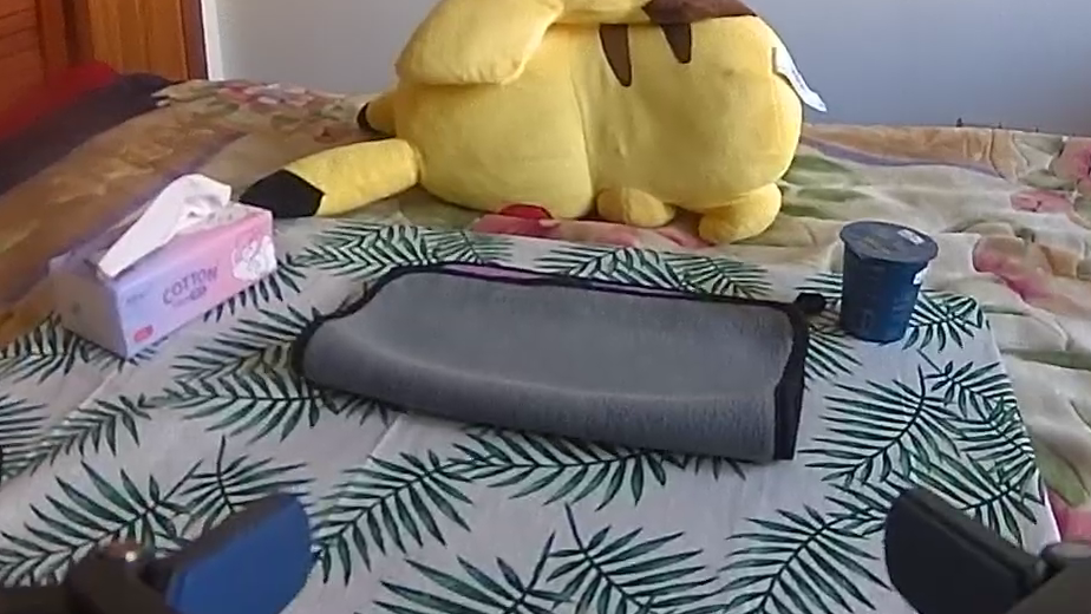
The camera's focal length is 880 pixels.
Of the dark blue cup and the yellow plush toy, how many sit further left in the photo than the yellow plush toy: one or none?
none
Does nudging the dark blue cup on its right side, as the camera sees it, move it closer or farther, relative to the yellow plush toy?
closer
Does the right half of the photo contain more or less of the glossy cardboard tissue box at x=128, y=309 than the left half?
less
